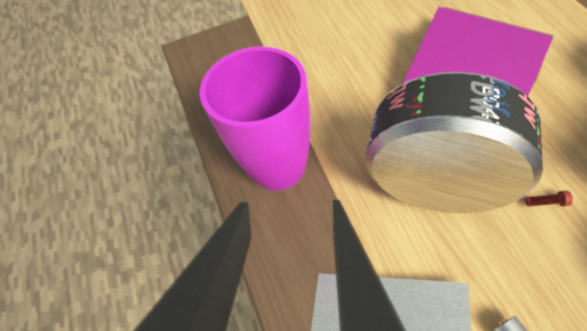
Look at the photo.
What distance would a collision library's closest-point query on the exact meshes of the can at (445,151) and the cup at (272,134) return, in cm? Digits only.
3
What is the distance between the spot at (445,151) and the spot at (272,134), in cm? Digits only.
8
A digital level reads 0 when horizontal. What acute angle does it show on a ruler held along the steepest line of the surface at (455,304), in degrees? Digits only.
9
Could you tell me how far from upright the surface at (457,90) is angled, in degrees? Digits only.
83
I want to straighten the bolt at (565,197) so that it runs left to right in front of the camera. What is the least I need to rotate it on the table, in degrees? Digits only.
2
